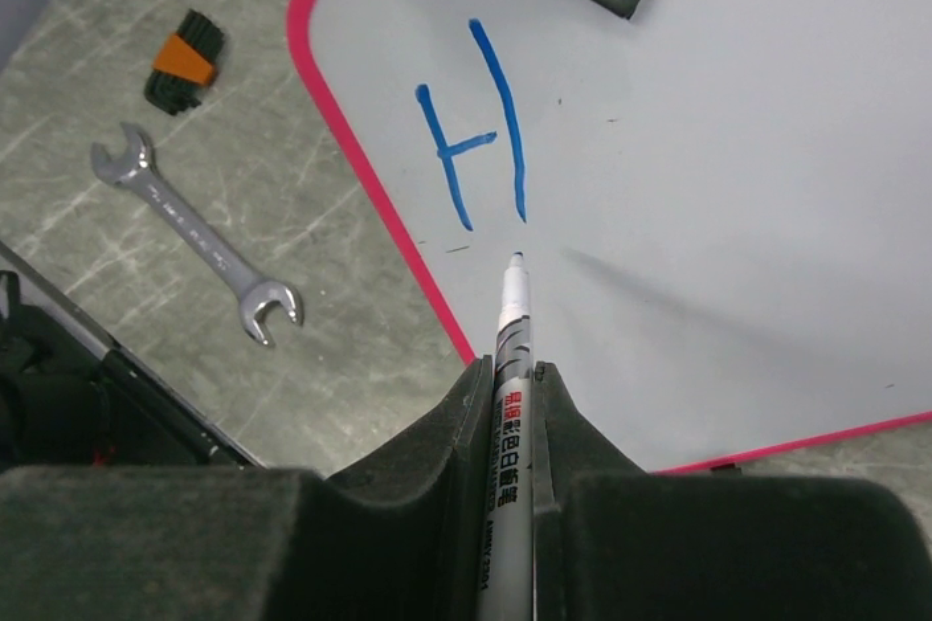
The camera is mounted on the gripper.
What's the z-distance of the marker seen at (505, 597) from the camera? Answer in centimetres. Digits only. 8.4
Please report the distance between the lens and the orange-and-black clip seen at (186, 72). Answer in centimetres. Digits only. 42.3
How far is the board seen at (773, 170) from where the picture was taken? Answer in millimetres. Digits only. 198
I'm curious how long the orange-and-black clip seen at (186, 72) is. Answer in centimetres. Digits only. 7.4
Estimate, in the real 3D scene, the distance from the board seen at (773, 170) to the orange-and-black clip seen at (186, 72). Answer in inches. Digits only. 16.9
